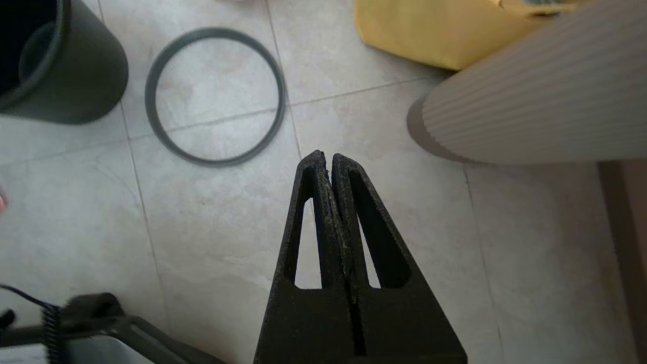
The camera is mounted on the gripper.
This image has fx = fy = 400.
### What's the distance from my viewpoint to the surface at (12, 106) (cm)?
44.6 centimetres

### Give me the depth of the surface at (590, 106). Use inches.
14.4 inches

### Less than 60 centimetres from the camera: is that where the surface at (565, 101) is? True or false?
true

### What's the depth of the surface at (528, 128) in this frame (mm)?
458 millimetres

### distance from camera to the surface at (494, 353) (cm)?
77.8 centimetres

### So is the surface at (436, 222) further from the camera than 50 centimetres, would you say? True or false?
true

